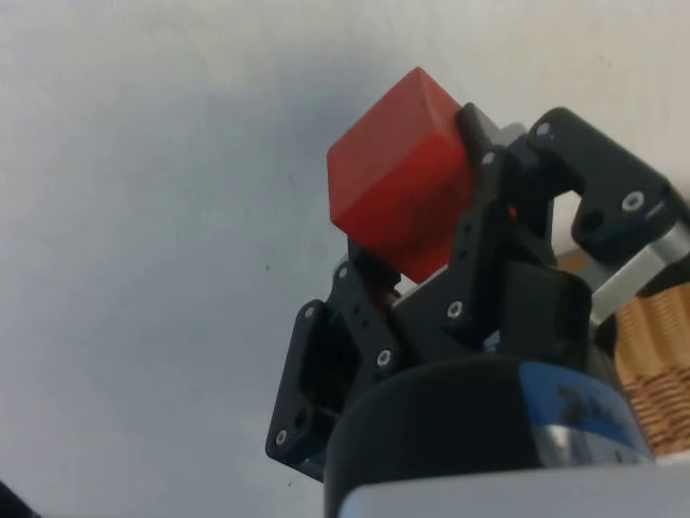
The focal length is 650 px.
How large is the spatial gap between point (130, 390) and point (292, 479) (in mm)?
170

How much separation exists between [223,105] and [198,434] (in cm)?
28.9

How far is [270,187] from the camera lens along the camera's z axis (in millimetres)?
383

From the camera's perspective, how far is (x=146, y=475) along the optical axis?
0.56 m

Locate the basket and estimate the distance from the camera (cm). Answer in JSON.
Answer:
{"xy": [647, 344], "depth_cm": 47.1}

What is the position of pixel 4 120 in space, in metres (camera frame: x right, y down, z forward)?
(-0.181, -0.079, 0.350)

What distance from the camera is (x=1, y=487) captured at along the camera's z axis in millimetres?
567

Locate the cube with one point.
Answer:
(402, 175)

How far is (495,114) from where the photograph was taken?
35.9 cm

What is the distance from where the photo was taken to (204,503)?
1.948 feet

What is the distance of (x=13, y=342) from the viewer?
456 mm

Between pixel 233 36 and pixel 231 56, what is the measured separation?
0.01 metres

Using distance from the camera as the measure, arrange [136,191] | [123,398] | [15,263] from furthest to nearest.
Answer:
[123,398], [15,263], [136,191]

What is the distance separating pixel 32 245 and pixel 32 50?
0.415 ft

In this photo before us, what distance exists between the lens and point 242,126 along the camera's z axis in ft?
1.17

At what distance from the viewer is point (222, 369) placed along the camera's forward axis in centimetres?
48.2

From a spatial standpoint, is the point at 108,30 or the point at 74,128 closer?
the point at 108,30

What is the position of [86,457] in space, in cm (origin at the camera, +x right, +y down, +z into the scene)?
(-21.3, 15.3, 54.2)

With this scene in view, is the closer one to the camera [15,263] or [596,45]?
[596,45]
